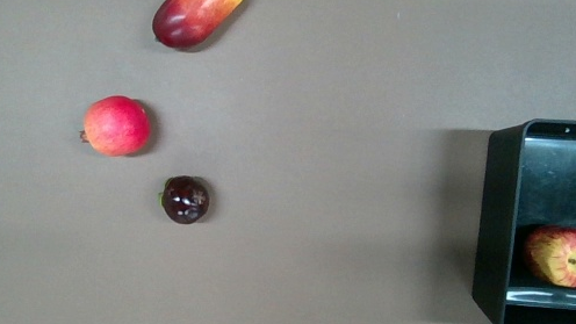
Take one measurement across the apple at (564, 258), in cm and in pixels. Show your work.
Physical span ≈ 6.7 cm
Edge pixels: (564, 228), (564, 287)
Span in the image = 287 - 228 = 59 px
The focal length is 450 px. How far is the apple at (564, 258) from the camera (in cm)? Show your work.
Depth = focal length · physical span / span in the image = 450 · 6.7 / 59 = 51.1 cm
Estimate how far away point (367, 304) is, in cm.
59.9
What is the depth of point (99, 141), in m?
0.544
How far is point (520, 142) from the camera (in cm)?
46.3
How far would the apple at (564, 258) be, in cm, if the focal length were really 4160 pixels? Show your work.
Depth = focal length · physical span / span in the image = 4160 · 6.7 / 59 = 472.4 cm
